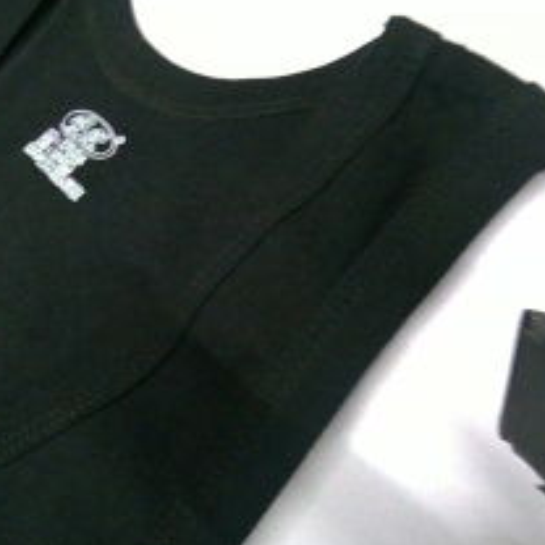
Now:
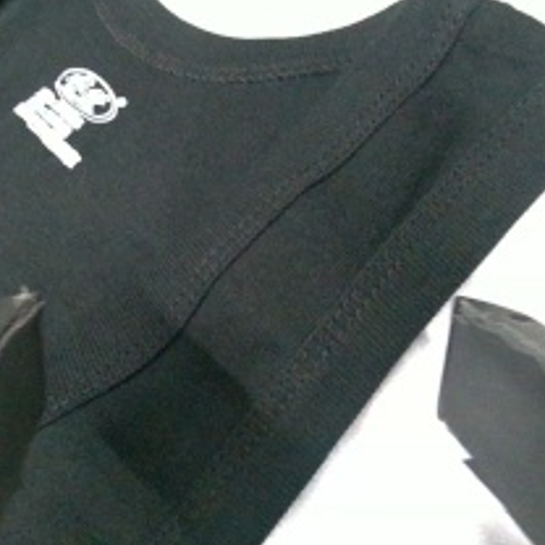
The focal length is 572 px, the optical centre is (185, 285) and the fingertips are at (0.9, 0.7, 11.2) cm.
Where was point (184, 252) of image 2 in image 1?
[177, 276]
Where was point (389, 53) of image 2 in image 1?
[359, 92]
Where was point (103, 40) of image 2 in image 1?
[103, 84]
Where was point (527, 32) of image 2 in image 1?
[480, 71]
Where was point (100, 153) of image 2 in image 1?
[102, 186]
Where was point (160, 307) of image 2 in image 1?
[156, 326]
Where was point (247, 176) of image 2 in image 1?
[233, 206]
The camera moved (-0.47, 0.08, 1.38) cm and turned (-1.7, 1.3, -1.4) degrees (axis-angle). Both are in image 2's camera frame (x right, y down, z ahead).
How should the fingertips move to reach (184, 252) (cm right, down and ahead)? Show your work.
Match in image 1: (177, 276)
Lens distortion: small
Without the rotation = (177, 276) rotated by (1.7, -1.3, 1.4) degrees = (164, 259)
Disparity in x = 164 - 184 = -20 px
Pixels from centre = 164 - 185 = -21 px
Depth = (focal length * move right - pixels from centre * move ahead) / disparity = (572 * (-0.47) - (-21) * 1.38) / (-20) = (-268.84 - (-28.98)) / (-20) = -239.86 / (-20) = 12.0 cm
Right of the camera = (x - centre x) * depth / focal length = (184 - 185) * 12.0 / 572 = 0.0 cm
Down from the camera = (y - centre y) * depth / focal length = (252 - 285) * 12.0 / 572 = -0.7 cm
From the fingertips = (right, down, depth) - fingertips = (0.0, -0.7, 12.0) - (0.9, 0.7, 11.2) = (-0.9, -1.4, 0.8) cm
Between the fingers? maybe
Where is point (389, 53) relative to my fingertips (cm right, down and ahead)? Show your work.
Match in image 1: (359, 92)
Lens distortion: small
Without the rotation = (359, 92) rotated by (1.7, -1.3, 1.4) degrees = (352, 78)
Disparity in x = 352 - 389 = -37 px
Pixels from centre = 352 - 185 = 167 px
Depth = (focal length * move right - pixels from centre * move ahead) / disparity = (572 * (-0.47) - 167 * 1.38) / (-37) = (-268.84 - 230.46) / (-37) = -499.3 / (-37) = 13.5 cm
Right of the camera = (x - centre x) * depth / focal length = (389 - 185) * 13.5 / 572 = 4.8 cm
Down from the camera = (y - centre y) * depth / focal length = (53 - 285) * 13.5 / 572 = -5.5 cm
From the fingertips = (right, down, depth) - fingertips = (4.8, -5.5, 13.5) - (0.9, 0.7, 11.2) = (3.9, -6.2, 2.3) cm
Between the fingers? no
